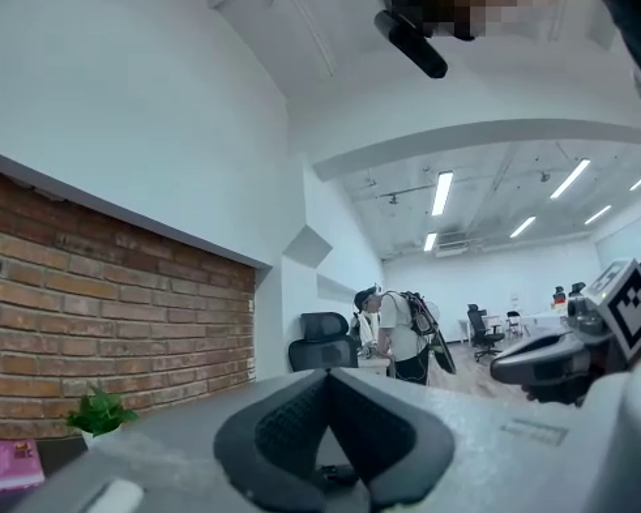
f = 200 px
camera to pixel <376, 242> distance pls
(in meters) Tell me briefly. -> Maybe 5.1 meters.
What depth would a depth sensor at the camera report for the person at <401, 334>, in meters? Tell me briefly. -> Roughly 1.5 meters from the viewpoint.
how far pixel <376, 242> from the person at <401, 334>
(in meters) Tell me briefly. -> Just about 3.8 meters.
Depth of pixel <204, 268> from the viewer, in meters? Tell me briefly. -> Close to 0.8 meters.
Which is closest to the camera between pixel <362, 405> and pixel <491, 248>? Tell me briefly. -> The closer one is pixel <362, 405>.
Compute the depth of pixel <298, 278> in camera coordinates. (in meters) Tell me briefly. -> Close to 1.2 meters.
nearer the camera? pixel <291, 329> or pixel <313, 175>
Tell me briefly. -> Pixel <291, 329> is nearer the lens.
